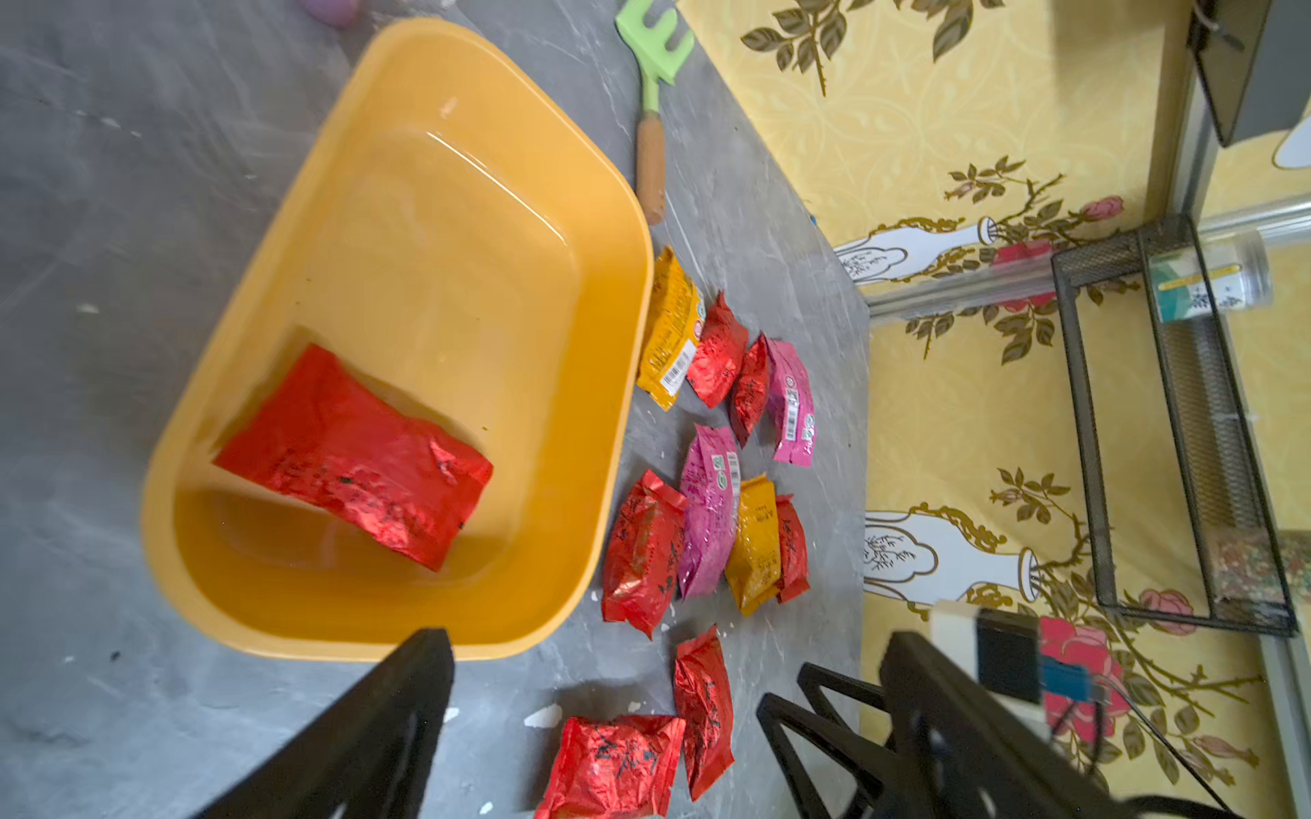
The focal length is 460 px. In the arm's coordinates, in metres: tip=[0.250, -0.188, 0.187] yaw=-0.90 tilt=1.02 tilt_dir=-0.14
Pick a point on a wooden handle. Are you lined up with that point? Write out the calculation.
Wooden handle: pixel (649, 129)
Spot straight below the gripper: (369, 561)
Error right in the image ≈ 0.175 m
Error up in the image ≈ 0.298 m
Image right, in the arm's axes = (cos(yaw), sin(yaw)) = (cos(-0.90), sin(-0.90)) = (0.622, -0.783)
Image up, in the arm's axes = (-sin(yaw), cos(yaw)) = (0.783, 0.622)
Move = error right * image right + error up * image up = 0.175 * (0.622, -0.783) + 0.298 * (0.783, 0.622) = (0.342, 0.048) m
Target = tip + move = (0.250, -0.188) + (0.342, 0.048) = (0.592, -0.140) m
Length of the move = sqrt(0.342^2 + 0.048^2) = 0.345 m
Lined up (within 0.02 m)? 0.345 >= 0.02, so no
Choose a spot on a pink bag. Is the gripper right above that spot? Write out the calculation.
Pink bag: pixel (712, 473)
Spot straight below the gripper: (369, 561)
Error right in the image ≈ 0.231 m
Error up in the image ≈ 0.037 m
Image right, in the arm's axes = (cos(yaw), sin(yaw)) = (cos(-0.90), sin(-0.90)) = (0.622, -0.783)
Image up, in the arm's axes = (-sin(yaw), cos(yaw)) = (0.783, 0.622)
Move = error right * image right + error up * image up = 0.231 * (0.622, -0.783) + 0.037 * (0.783, 0.622) = (0.173, -0.158) m
Target = tip + move = (0.250, -0.188) + (0.173, -0.158) = (0.423, -0.346) m
Length of the move = sqrt(0.173^2 + (-0.158)^2) = 0.234 m
Lined up (within 0.02 m)? 0.234 >= 0.02, so no
